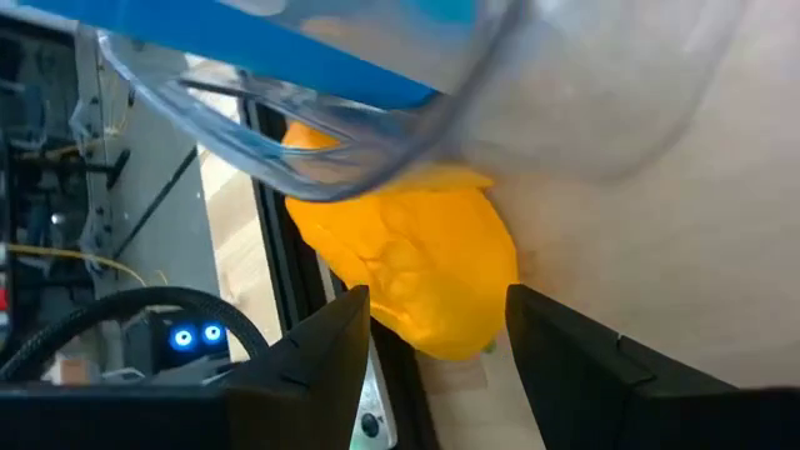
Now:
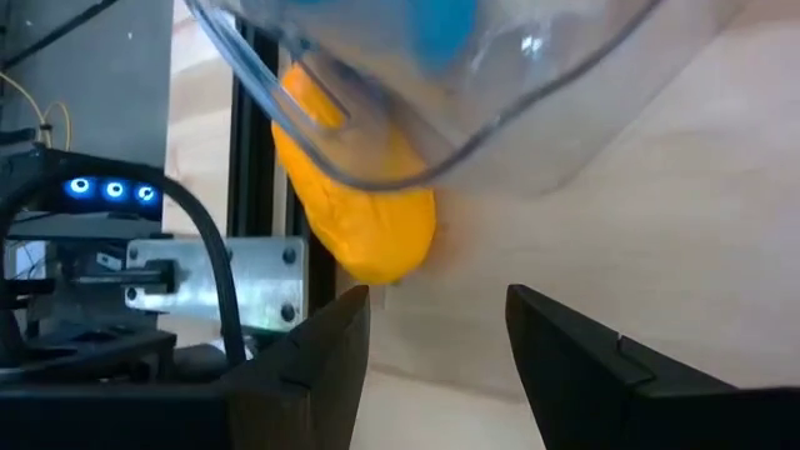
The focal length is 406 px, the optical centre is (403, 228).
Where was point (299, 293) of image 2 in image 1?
[376, 396]
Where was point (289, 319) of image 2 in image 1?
[373, 432]
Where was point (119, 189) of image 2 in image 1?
[216, 332]
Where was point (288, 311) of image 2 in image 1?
[369, 423]
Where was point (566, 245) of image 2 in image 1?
[720, 218]
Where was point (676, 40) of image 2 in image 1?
out of view
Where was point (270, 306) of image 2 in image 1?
hidden
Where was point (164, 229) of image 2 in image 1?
[232, 359]
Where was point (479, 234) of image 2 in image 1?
[578, 248]
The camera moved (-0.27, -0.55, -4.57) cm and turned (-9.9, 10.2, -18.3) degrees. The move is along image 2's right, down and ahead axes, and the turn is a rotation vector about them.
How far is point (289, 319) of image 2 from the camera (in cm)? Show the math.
In image 1: (373, 432)
Lens distortion: small
Without the rotation = (373, 432) rotated by (9.9, -10.2, 18.3) degrees = (253, 328)
Shift in x = 253 - 289 = -36 px
Pixels from centre = 253 - 403 = -150 px
Depth = (focal length × move right - pixels from centre × move ahead) / shift = (406 × (-0.27) - (-150) × (-4.57)) / (-36) = (-109.62 - 685.5) / (-36) = -795.12 / (-36) = 22.1 cm
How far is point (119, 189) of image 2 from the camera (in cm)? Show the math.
In image 1: (216, 332)
Lens distortion: small
Without the rotation = (216, 332) rotated by (9.9, -10.2, 18.3) degrees = (110, 187)
Shift in x = 110 - 119 = -9 px, too small to triangulate
Estimated depth ≈ 192.4 cm
